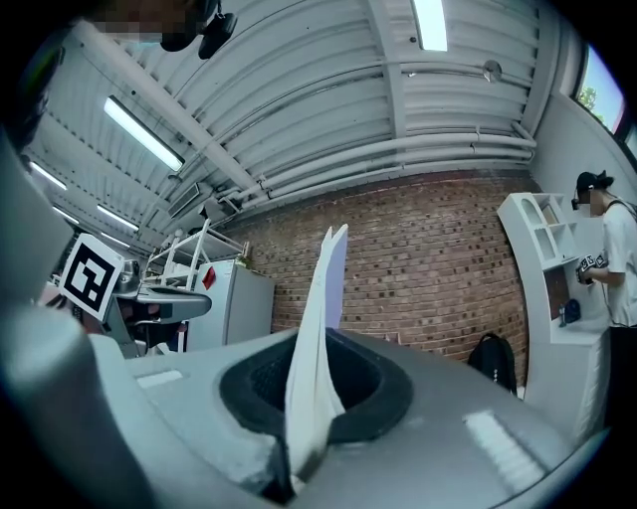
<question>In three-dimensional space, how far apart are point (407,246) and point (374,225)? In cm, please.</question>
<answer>Somewhere around 35.6cm.</answer>
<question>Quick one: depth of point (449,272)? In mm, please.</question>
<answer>I'd estimate 959mm.</answer>
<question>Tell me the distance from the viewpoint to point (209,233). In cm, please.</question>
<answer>Roughly 141.3cm from the viewpoint.</answer>
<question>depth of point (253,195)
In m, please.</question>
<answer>It's 1.764m away.</answer>
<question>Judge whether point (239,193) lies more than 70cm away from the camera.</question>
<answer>Yes.</answer>
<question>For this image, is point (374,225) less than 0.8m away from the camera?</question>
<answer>No.</answer>
